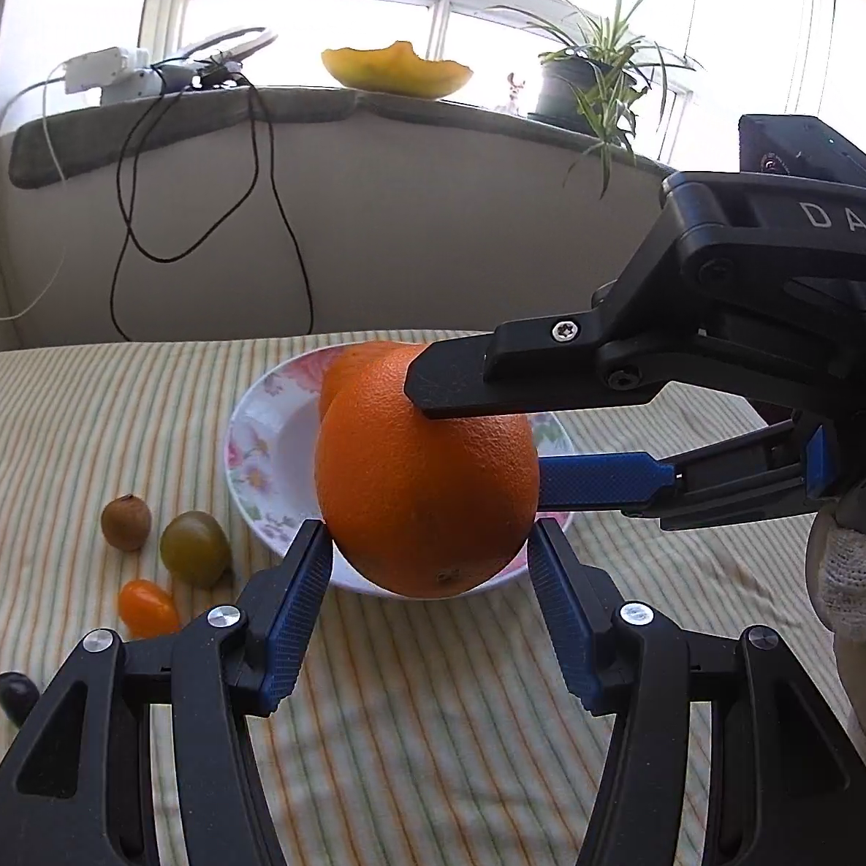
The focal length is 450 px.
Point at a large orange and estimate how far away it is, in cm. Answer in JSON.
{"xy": [429, 508], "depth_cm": 10.0}
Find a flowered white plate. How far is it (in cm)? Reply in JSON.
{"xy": [270, 438], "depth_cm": 21.9}
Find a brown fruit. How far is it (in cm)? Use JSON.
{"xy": [124, 521], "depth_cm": 16.4}
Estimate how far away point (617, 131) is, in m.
0.361
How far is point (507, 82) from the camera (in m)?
0.956
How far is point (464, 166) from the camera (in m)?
0.458
